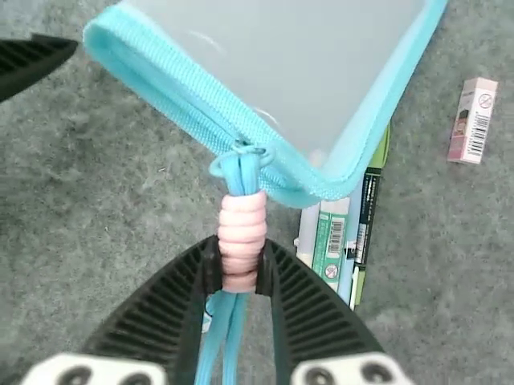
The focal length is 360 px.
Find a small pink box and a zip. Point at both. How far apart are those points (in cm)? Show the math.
Small pink box: at (470, 121), depth ≈ 26.4 cm
Zip: at (241, 151), depth ≈ 12.0 cm
Gap across the image ≈ 16.2 cm
Depth gap = 26.4 - 12.0 = 14.4 cm
Total distance = √(gap across the image² + depth gap²) = √(16.2² + 14.4²) = 21.7 cm
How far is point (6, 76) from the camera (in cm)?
11.1
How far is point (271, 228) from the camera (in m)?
0.256
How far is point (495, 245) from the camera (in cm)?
28.3
